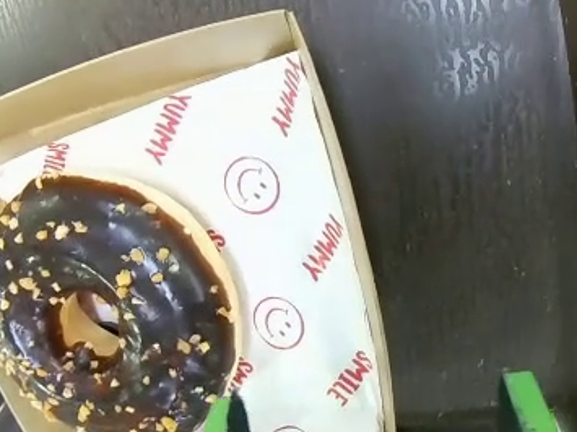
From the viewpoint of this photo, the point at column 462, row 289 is 19.4 centimetres away.
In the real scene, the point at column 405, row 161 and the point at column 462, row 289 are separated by 4.8 centimetres, point to point.
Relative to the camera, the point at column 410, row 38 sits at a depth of 17.8 centimetres.
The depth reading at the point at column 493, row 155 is 18.0 centimetres.
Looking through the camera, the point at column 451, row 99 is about 17.9 centimetres away.
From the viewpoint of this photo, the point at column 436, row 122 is 18.2 centimetres away.
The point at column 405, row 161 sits 18.7 centimetres from the camera.
